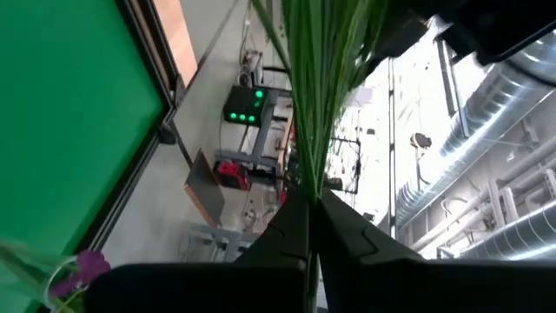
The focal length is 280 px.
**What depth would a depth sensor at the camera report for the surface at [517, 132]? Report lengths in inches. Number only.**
134.9

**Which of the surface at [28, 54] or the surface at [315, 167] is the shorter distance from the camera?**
surface at [315, 167]

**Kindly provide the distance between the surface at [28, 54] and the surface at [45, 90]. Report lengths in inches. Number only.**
1.9

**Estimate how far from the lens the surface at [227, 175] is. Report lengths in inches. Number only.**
159.6

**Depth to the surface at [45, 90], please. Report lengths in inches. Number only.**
14.3

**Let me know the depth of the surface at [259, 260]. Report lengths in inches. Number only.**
2.2

